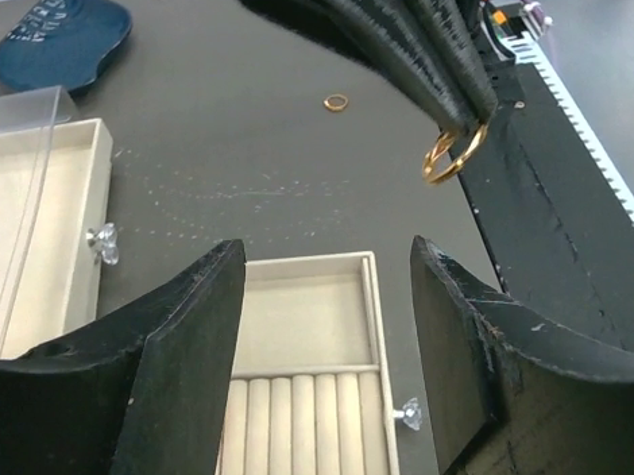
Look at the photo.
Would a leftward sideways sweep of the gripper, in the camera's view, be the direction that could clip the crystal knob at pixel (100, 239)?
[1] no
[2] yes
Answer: [2]
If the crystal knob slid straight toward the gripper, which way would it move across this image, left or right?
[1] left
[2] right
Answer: [2]
